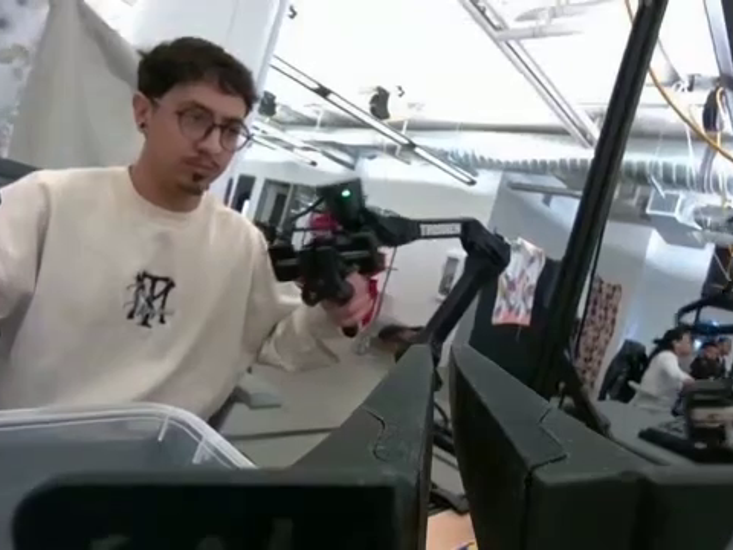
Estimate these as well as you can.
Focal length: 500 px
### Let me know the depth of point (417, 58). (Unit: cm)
429 cm

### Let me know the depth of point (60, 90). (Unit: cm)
190 cm

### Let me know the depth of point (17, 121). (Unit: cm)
187 cm

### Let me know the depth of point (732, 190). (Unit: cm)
415 cm

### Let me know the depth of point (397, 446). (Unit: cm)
6 cm

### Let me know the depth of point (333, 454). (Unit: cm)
6 cm

